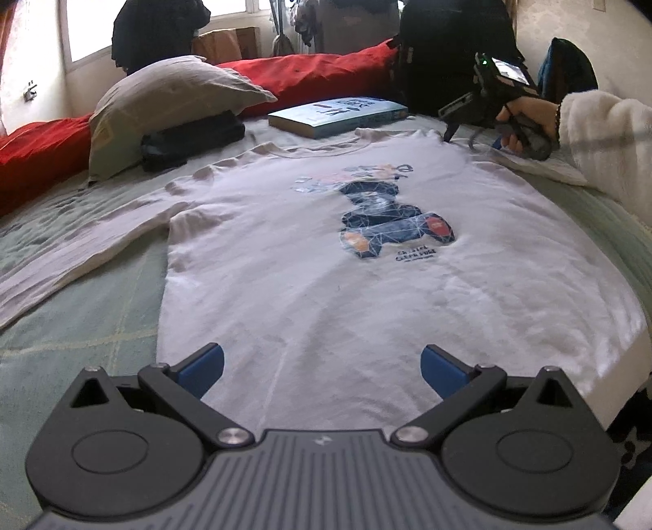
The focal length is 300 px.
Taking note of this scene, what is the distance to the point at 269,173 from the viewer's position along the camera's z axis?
369 millimetres

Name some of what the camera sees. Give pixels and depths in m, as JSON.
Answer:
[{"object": "white T-shirt", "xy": [285, 265], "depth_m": 0.227}, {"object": "light blue book", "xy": [338, 116], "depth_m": 0.538}, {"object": "red bolster", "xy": [310, 78], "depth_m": 0.703}, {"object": "pale green bedspread", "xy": [82, 318], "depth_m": 0.196}, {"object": "black bag", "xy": [452, 49], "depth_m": 0.539}, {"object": "grey pillow", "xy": [171, 98], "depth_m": 0.516}]

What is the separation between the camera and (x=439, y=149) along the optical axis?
1.345 ft

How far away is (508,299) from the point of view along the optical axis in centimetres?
19.1

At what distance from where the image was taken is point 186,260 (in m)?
0.24

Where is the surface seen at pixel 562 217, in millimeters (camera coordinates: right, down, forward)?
(273, -66, 266)

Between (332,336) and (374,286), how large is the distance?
51mm

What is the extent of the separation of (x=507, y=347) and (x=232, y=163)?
416 mm

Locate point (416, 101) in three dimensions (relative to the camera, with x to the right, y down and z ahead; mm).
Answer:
(232, -434, 649)

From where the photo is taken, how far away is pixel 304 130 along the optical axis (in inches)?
20.45

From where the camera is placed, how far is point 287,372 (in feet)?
0.52

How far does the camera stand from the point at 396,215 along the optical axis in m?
0.28

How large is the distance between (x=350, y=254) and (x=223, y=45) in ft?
5.87

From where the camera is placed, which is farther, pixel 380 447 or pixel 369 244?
pixel 369 244

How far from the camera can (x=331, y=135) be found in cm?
50.6

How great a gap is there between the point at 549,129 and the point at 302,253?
0.36 m

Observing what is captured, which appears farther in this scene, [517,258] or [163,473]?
[517,258]

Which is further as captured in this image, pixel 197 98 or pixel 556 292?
pixel 197 98
